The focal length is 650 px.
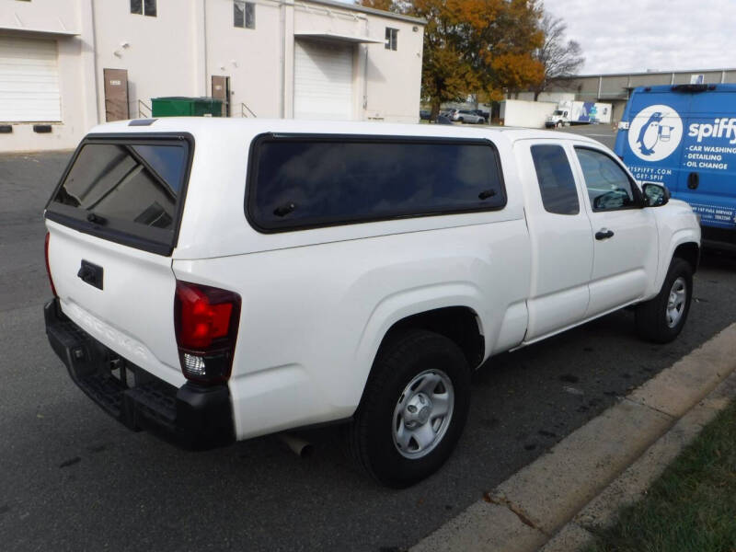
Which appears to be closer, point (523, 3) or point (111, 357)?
point (111, 357)

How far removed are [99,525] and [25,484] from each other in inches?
23.1

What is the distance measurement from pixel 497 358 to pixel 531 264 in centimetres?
154

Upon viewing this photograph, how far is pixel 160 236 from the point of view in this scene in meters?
2.59

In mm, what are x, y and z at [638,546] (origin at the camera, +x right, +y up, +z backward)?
(1129, -1125, -2713)

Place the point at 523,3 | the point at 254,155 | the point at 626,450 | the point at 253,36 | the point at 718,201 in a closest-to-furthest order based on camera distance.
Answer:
the point at 254,155 → the point at 626,450 → the point at 718,201 → the point at 253,36 → the point at 523,3

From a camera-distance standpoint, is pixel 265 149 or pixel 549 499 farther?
pixel 549 499

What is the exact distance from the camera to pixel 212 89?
82.5 feet

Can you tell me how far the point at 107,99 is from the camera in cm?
2258

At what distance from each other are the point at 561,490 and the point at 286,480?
55.4 inches

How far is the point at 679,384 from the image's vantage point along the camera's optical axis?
4.58 meters

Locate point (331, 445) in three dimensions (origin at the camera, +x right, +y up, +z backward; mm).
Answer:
(-208, -973, -3734)

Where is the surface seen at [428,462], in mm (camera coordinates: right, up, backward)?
(311, -960, -3357)

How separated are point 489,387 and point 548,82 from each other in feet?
268

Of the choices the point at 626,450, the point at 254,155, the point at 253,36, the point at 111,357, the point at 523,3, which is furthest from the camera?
the point at 523,3

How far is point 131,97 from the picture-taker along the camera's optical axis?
2311 centimetres

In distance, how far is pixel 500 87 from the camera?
48.3 meters

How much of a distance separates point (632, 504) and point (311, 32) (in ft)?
87.7

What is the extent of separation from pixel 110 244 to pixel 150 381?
626 mm

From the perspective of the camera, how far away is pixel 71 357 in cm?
324

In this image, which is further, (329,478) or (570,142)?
(570,142)

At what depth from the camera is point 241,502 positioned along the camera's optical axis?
3182mm

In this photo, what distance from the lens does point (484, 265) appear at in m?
3.46
